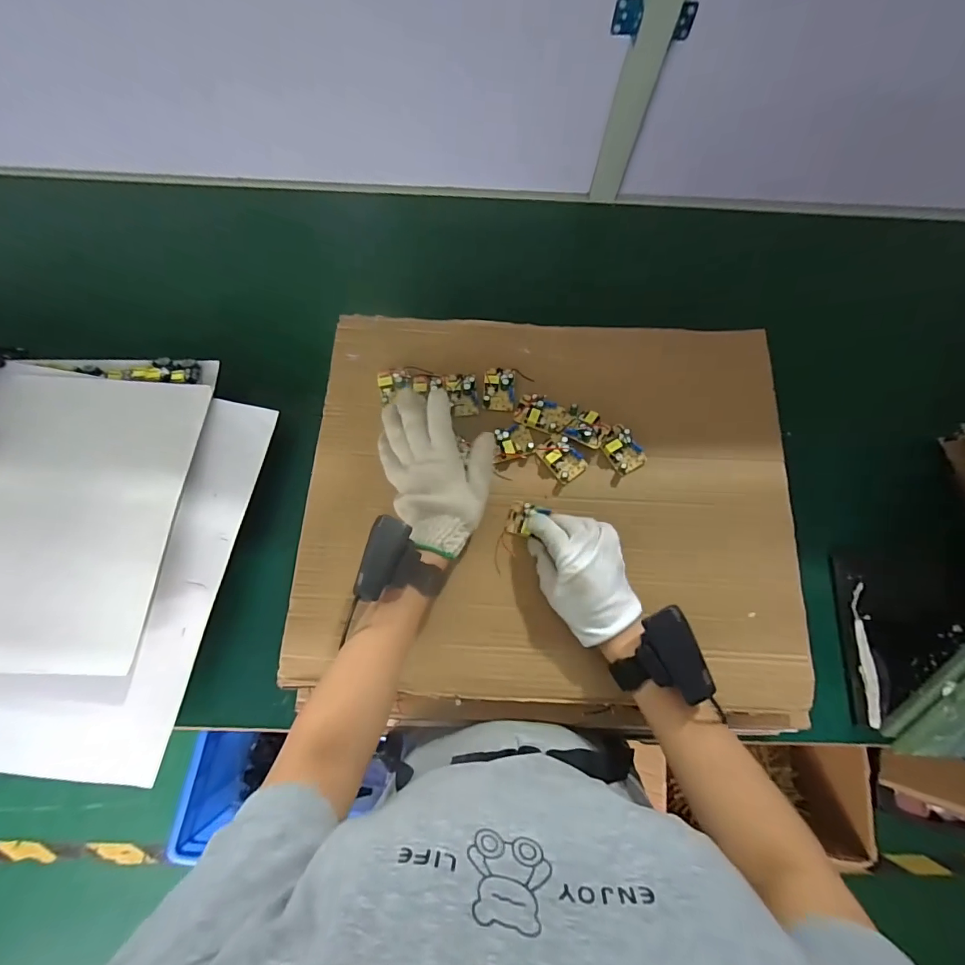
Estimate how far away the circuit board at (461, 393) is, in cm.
49.6
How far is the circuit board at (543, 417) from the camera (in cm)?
49.1
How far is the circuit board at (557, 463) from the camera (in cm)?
47.8
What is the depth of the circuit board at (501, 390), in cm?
50.1
